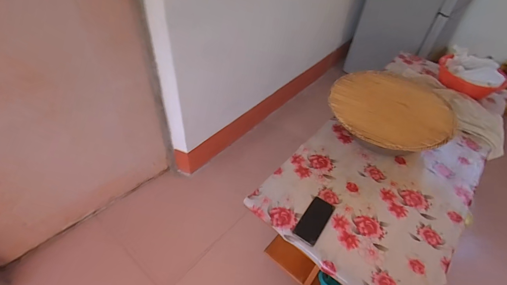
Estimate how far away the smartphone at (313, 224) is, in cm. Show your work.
Opposite edges: (325, 201), (302, 239)
Real size parallel to the image plane ≈ 14.6 cm
Size in pixels = √((325 - 302)² + (239 - 201)²) = 44 px
Focal length ≈ 280 px
Distance = focal length × real size / size in pixels = 280 × 14.6 / 44 = 92.9 cm
